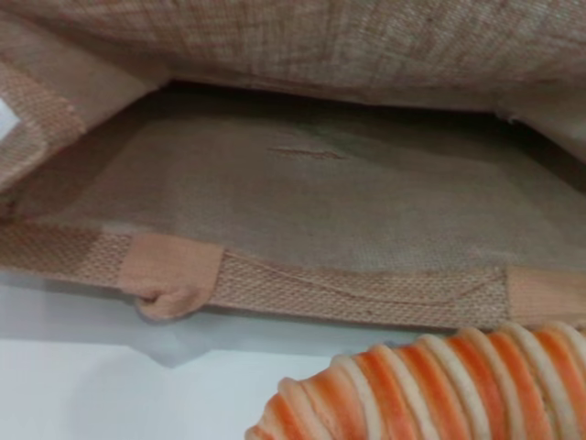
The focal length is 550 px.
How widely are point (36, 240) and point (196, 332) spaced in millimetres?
72

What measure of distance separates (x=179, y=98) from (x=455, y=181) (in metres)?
0.163

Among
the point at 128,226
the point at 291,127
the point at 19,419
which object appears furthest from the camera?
the point at 291,127

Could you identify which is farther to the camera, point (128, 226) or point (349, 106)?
point (349, 106)

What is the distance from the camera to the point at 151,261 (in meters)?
0.221

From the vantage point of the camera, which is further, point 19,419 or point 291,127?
point 291,127

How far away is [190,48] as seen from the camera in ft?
0.820

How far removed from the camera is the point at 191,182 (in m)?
0.267

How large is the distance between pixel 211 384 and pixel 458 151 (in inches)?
7.96

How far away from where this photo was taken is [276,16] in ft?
0.776

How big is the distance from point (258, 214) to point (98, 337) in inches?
3.48

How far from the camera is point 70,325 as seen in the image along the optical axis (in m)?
0.210

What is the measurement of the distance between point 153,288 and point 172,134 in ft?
0.359

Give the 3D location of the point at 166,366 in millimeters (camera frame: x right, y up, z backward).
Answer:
(-48, -53, -203)

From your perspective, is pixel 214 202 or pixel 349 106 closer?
pixel 214 202

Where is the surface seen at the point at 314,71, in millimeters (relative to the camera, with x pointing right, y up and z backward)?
(8, 78, -290)

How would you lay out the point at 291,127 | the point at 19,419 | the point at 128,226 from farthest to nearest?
the point at 291,127 > the point at 128,226 > the point at 19,419

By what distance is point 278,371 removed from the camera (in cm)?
20.7

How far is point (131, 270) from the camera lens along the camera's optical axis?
0.216 meters

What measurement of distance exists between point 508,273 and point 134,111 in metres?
0.205

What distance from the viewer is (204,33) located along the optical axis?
238 millimetres

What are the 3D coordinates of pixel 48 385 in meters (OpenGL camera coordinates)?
(-0.085, -0.056, -0.191)

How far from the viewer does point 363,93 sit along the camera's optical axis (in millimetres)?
320
